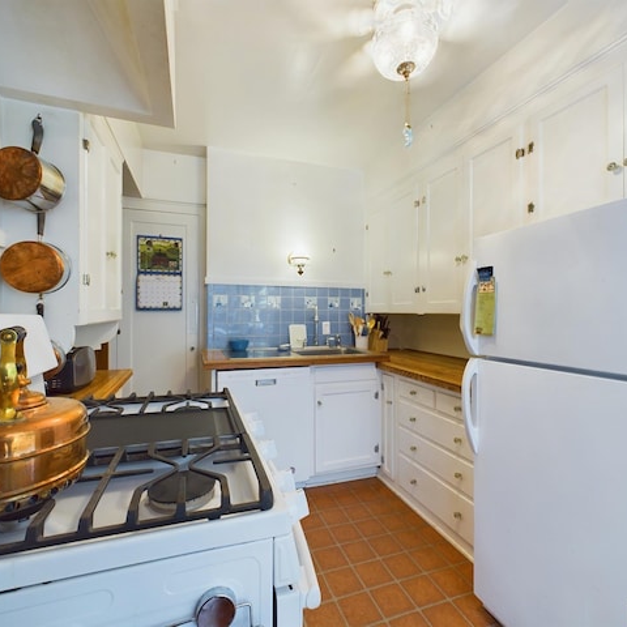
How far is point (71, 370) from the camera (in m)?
1.39
